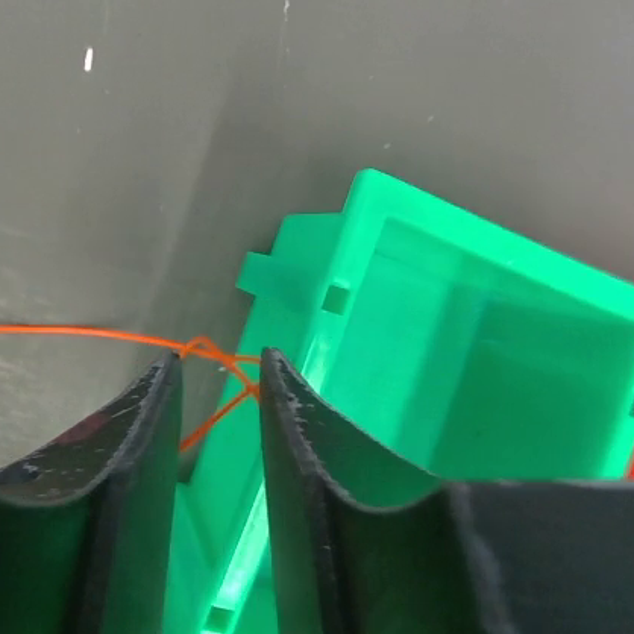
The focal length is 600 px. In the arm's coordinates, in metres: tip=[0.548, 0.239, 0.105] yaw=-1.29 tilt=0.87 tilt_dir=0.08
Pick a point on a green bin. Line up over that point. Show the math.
Green bin: at (478, 323)
Where the gripper would land: (174, 329)
Gap right in the image: about 0.130 m
Gap up in the image: about 0.000 m
Image right, in the arm's axes = (cos(yaw), sin(yaw)) = (cos(-1.29), sin(-1.29)) = (0.277, -0.961)
Image up, in the arm's axes = (-sin(yaw), cos(yaw)) = (0.961, 0.277)
Move = gap right * image right + gap up * image up = 0.130 * (0.277, -0.961) + 0.000 * (0.961, 0.277) = (0.036, -0.125) m
Target = tip + move = (0.548, 0.239) + (0.036, -0.125) = (0.584, 0.114) m
Distance to move = sqrt(0.036^2 + (-0.125)^2) = 0.130 m
Lined up before the move (within 0.02 m)? 0.130 >= 0.02, so no
